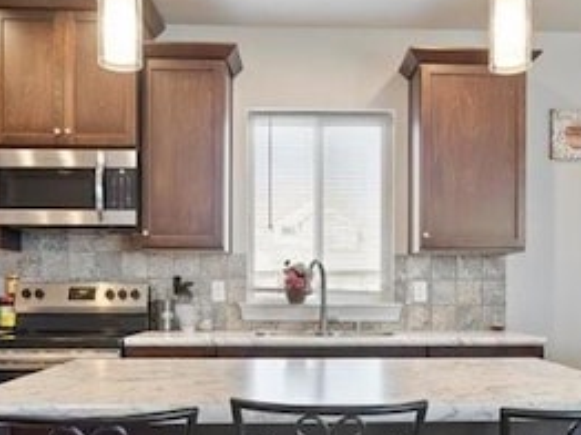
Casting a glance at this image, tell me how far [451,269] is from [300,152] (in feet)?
3.75

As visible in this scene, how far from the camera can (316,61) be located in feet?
13.9

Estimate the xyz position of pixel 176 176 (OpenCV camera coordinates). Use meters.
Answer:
(-0.61, -0.21, 3.81)

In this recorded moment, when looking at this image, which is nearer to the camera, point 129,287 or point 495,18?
point 495,18

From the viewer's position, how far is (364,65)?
421 centimetres

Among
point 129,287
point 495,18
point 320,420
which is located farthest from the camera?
point 129,287

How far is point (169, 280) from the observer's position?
4093 millimetres

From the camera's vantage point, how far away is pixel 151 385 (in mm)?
1787

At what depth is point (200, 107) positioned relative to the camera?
151 inches

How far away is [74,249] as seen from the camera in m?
4.08

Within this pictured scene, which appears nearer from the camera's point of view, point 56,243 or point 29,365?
point 29,365

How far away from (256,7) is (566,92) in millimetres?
1923

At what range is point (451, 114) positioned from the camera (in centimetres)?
380

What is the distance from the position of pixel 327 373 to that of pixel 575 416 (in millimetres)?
874

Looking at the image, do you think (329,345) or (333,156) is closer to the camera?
(329,345)

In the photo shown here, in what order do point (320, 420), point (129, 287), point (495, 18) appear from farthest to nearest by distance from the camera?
point (129, 287) → point (495, 18) → point (320, 420)

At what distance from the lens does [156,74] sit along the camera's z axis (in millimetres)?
3868

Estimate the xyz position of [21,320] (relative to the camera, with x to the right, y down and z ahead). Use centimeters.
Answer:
(-150, 59, 393)

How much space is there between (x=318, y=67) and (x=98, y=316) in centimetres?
193

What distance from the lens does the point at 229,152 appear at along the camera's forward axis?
3.96 metres

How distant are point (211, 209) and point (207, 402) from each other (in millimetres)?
2295

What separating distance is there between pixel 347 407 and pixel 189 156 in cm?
271

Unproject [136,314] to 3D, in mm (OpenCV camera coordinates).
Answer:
(-871, 562, 3963)
